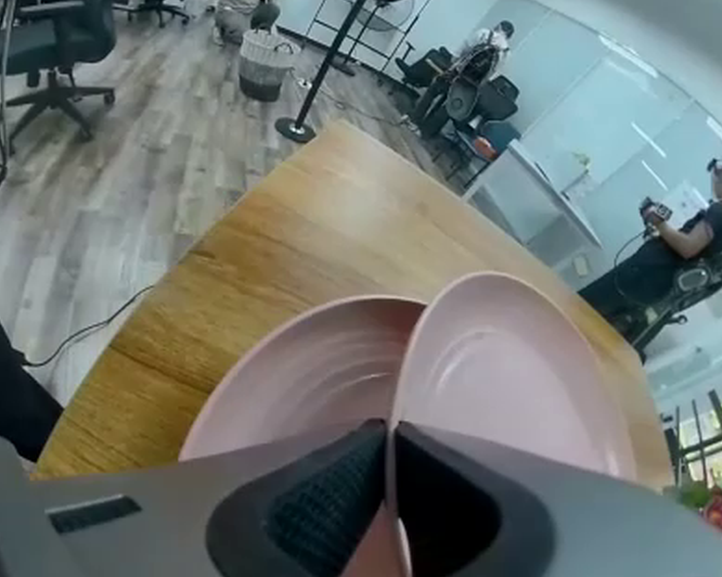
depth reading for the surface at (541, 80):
2.47 meters
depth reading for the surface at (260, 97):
1.82 meters
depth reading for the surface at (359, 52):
3.51 meters
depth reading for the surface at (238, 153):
1.41 meters
